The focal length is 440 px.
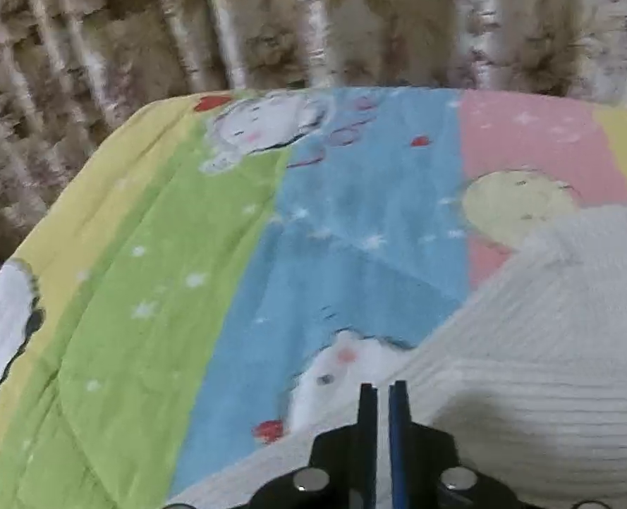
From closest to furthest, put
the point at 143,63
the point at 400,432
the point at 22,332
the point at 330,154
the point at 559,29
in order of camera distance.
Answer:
the point at 400,432 → the point at 22,332 → the point at 330,154 → the point at 559,29 → the point at 143,63

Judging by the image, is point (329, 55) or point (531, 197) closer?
point (531, 197)

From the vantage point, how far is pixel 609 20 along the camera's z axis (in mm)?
408

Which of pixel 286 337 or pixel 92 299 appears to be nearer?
pixel 286 337

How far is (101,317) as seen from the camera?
8.74 inches

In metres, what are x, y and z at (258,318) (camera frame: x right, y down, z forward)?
(-0.026, 0.030, 0.204)

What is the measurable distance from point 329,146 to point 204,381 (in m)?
0.185

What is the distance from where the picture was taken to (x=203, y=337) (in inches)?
7.92

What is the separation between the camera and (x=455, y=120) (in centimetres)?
30.4

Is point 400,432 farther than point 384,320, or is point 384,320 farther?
point 384,320

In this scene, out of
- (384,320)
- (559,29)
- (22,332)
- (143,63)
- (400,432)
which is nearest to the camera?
(400,432)

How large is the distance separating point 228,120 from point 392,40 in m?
0.309

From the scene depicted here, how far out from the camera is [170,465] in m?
0.157

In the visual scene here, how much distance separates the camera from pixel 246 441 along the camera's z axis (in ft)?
0.526

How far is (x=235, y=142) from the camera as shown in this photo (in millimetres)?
328

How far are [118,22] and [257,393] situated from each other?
590 millimetres

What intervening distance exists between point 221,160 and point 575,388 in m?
0.269

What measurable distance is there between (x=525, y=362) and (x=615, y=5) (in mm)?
528

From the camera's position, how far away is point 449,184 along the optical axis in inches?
9.90

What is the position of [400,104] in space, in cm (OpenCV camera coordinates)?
(6.7, -12.2, 33.2)

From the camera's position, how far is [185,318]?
0.695 ft

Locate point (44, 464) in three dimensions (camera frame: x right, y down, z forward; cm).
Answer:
(-13.5, 9.7, 16.2)

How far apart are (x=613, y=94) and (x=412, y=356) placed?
0.532 metres
